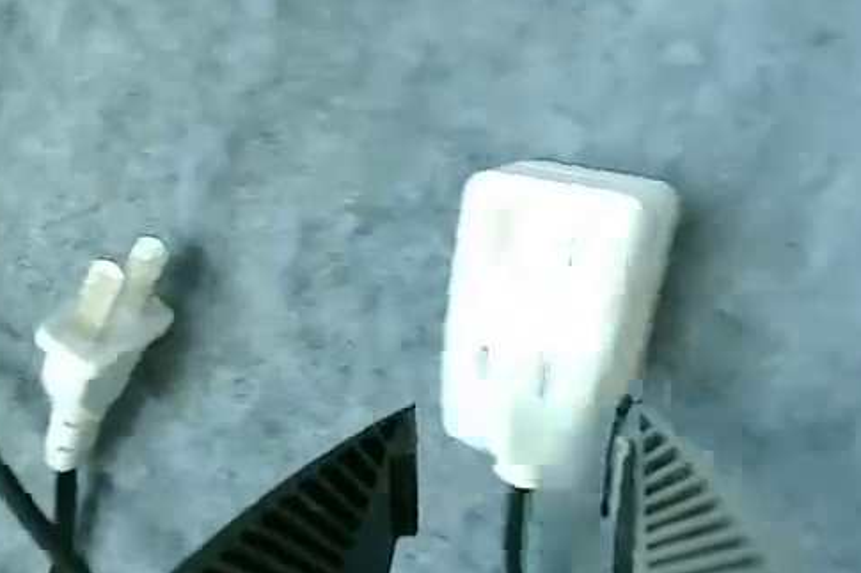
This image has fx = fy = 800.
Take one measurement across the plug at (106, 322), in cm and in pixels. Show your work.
Physical span ~ 4.0 cm
Edges: (52, 409), (158, 241)
Span in the image = sqrt((158 - 52)**2 + (409 - 241)**2) = 199 px
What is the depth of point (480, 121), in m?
0.140
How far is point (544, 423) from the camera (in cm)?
13.9
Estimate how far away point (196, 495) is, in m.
0.177
